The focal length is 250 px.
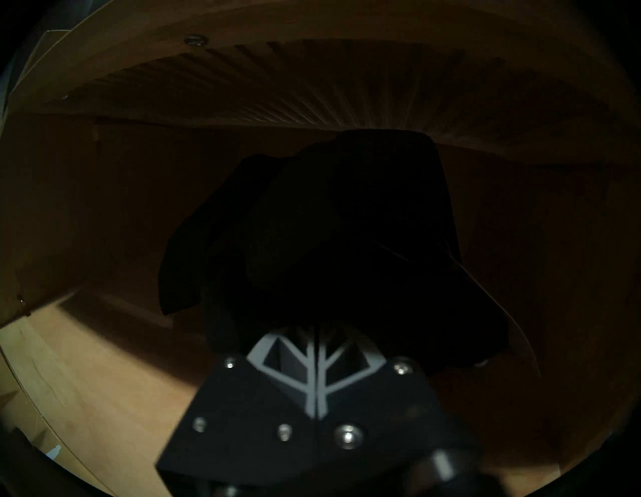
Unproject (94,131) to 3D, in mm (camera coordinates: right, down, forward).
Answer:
(-198, -102, 177)

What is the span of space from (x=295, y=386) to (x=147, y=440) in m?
0.09

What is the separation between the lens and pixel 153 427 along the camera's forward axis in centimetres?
9.6

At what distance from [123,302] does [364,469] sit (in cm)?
21.1

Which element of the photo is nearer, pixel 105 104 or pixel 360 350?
pixel 360 350

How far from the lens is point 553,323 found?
0.436ft

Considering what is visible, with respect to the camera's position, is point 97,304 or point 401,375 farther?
point 97,304

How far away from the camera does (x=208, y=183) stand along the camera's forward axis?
329 mm

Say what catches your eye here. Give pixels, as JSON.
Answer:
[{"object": "shirt", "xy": [312, 226]}]

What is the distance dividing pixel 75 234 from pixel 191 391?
18.5 centimetres

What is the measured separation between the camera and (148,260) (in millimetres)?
244

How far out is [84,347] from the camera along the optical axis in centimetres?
12.6

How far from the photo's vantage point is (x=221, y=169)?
1.096 feet

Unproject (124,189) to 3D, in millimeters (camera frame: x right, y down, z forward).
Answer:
(-195, -58, 222)

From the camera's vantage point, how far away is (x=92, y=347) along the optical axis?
0.13 meters

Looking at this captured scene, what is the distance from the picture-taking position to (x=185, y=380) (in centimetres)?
12.4

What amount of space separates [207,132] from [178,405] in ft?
1.01

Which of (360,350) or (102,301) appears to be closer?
(360,350)
